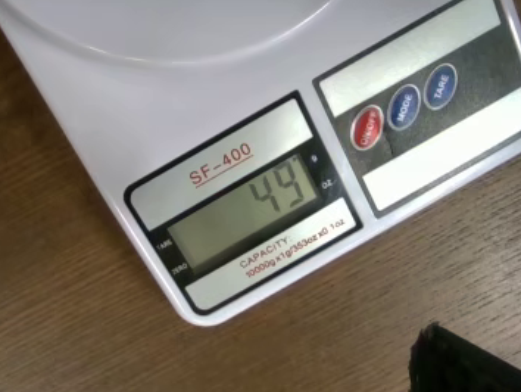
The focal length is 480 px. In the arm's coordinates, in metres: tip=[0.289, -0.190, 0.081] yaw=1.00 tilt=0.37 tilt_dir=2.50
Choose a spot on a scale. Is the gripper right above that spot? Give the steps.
Scale: pixel (461, 46)
Going straight down, the gripper lands at: (187, 258)
Gap right in the image ~ 0.091 m
Gap up in the image ~ 0.074 m
Image right, in the arm's axes = (cos(yaw), sin(yaw)) = (cos(1.00), sin(1.00)) = (0.540, 0.841)
Image up, in the arm's axes = (-sin(yaw), cos(yaw)) = (-0.841, 0.540)
Move = gap right * image right + gap up * image up = 0.091 * (0.540, 0.841) + 0.074 * (-0.841, 0.540) = (-0.013, 0.116) m
Goal = tip + move = (0.289, -0.190) + (-0.013, 0.116) = (0.276, -0.074) m
Length of the move = sqrt((-0.013)**2 + 0.116**2) = 0.117 m
Lined up (within 0.02 m)? 0.117 >= 0.02, so no
